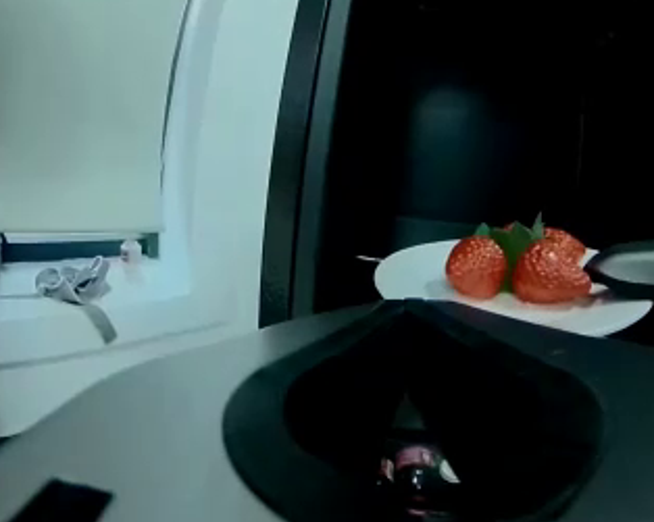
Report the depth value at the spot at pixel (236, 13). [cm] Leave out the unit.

57.4

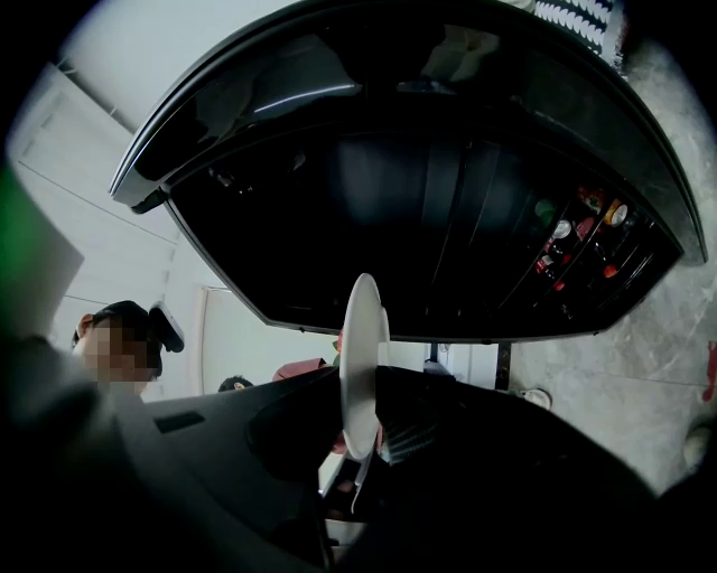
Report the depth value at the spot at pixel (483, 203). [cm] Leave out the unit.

37.0

